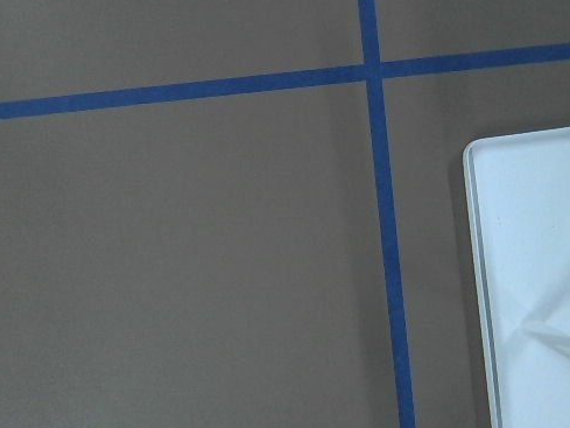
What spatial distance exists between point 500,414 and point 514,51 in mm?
224

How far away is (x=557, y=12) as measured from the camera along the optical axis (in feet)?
1.062

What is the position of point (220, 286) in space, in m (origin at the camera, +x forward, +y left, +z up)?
(0.336, 0.040, -0.045)

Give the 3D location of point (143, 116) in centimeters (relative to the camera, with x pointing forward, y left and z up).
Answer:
(32.9, 8.5, 5.9)

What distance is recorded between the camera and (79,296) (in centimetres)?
33.7

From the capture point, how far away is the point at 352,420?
1.121ft

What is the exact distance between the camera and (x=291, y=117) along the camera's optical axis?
12.94 inches

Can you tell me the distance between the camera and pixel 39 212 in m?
0.333

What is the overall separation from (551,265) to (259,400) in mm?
200

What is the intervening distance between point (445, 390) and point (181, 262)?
184 mm

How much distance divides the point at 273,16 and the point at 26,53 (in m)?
0.150

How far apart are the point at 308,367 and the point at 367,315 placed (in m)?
0.050

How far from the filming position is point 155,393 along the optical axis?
0.341m

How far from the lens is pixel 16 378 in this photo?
0.340 metres

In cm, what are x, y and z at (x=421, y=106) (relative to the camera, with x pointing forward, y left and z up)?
(32.8, -8.3, 6.5)

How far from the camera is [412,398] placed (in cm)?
34.1

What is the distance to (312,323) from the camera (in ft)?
1.107

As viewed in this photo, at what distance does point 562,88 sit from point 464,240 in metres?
0.110
